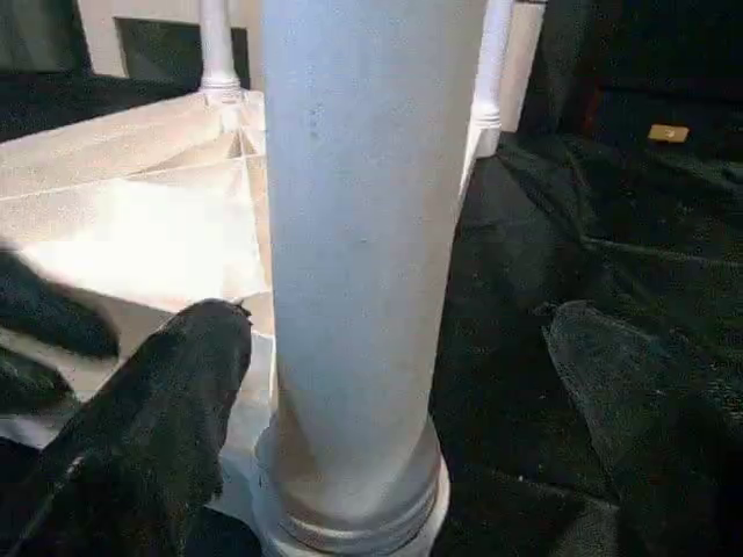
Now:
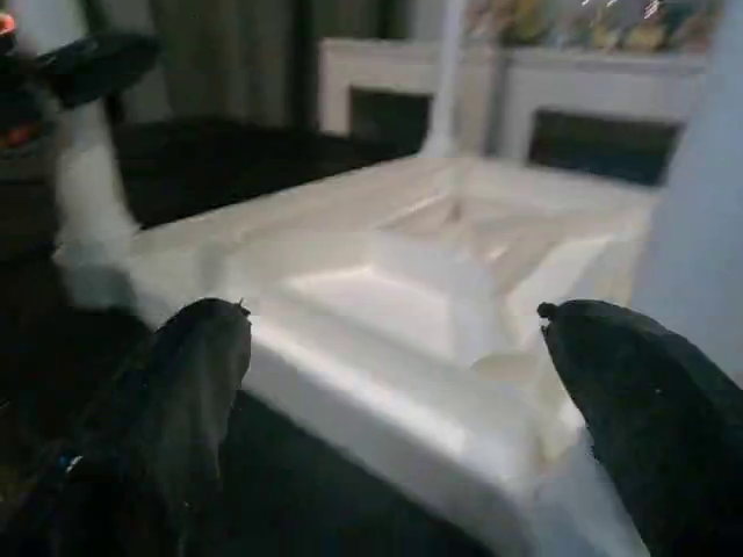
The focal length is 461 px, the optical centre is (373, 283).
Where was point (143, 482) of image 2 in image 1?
on the gripper
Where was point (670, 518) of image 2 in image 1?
on the gripper
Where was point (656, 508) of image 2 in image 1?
on the gripper
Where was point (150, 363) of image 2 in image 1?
on the gripper
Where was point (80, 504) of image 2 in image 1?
on the gripper
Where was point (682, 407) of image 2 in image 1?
on the gripper
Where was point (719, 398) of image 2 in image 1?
on the gripper
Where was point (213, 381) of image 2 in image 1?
on the gripper
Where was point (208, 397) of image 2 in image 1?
on the gripper
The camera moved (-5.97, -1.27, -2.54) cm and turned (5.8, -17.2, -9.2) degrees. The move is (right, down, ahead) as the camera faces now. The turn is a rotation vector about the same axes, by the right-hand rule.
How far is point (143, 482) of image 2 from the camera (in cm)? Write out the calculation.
Match in image 1: it moves with the camera, so can't triangulate
Depth ≈ 6.5 cm
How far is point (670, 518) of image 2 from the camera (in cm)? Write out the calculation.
Match in image 1: it moves with the camera, so can't triangulate
Depth ≈ 6.2 cm
